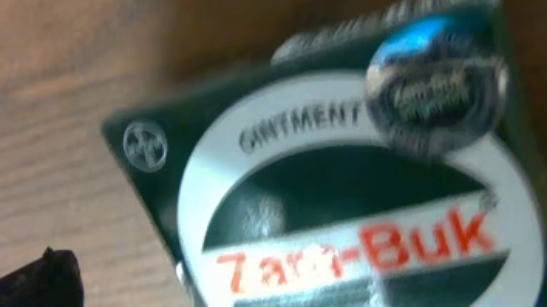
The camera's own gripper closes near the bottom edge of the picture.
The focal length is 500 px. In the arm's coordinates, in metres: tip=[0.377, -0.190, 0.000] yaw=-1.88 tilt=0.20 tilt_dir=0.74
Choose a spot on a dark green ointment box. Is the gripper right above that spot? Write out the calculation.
Dark green ointment box: pixel (337, 175)
Where the gripper would land: (326, 294)
Gap right in the image ≈ 0.005 m
Gap up in the image ≈ 0.032 m
Image right, in the arm's axes = (cos(yaw), sin(yaw)) = (cos(-1.88), sin(-1.88)) = (-0.304, -0.953)
Image up, in the arm's axes = (-sin(yaw), cos(yaw)) = (0.953, -0.304)
Move = gap right × image right + gap up × image up = 0.005 × (-0.304, -0.953) + 0.032 × (0.953, -0.304) = (0.029, -0.014) m
New position = tip + move = (0.377, -0.190) + (0.029, -0.014) = (0.406, -0.204) m
Length of the move = √(0.029² + (-0.014)²) = 0.032 m
Lined up (within 0.02 m)? 0.032 ≥ 0.02, so no
